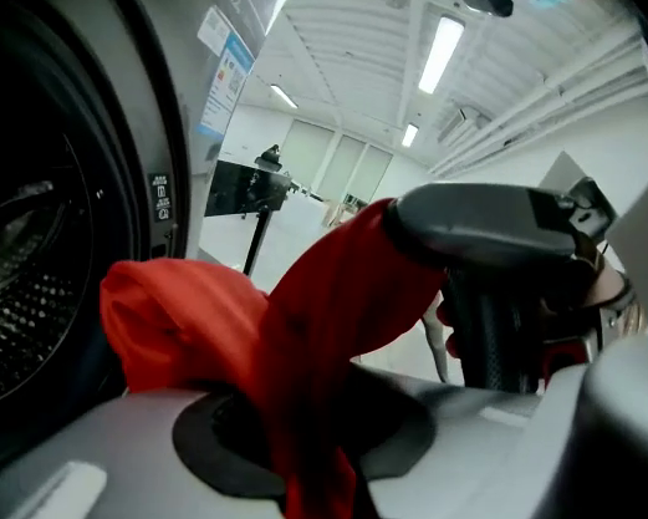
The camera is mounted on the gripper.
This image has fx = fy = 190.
<question>How far is point (438,133) from me, looking through this camera?</question>
<answer>3.03 m</answer>
<question>How far is point (455,158) from me, looking through this camera?</question>
<answer>3.07 m</answer>
<question>How far is point (238,173) from me, looking through this camera?</question>
<answer>0.45 m</answer>
<question>How far is point (281,255) from me, looking through this camera?</question>
<answer>2.11 m</answer>
